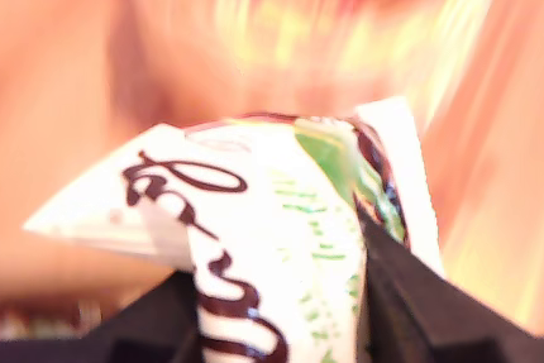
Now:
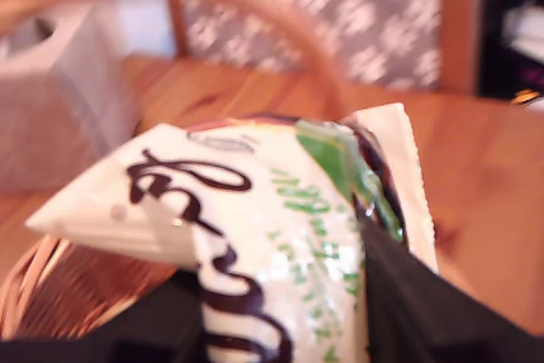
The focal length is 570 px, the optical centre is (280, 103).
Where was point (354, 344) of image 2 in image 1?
moved
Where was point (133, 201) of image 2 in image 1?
moved
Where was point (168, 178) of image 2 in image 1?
moved
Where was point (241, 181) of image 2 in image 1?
moved
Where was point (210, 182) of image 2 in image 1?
moved
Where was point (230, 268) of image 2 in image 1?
moved
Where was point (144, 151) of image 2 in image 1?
moved
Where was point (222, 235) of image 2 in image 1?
moved
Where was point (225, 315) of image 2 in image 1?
moved
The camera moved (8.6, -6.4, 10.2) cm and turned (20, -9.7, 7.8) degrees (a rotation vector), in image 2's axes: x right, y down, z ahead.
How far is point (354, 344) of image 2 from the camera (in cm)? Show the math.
Same point in image 1: it moved, so can't triangulate
Estimated depth ≈ 10.7 cm
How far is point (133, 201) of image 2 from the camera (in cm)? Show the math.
Same point in image 1: it moved, so can't triangulate
Estimated depth ≈ 11.0 cm
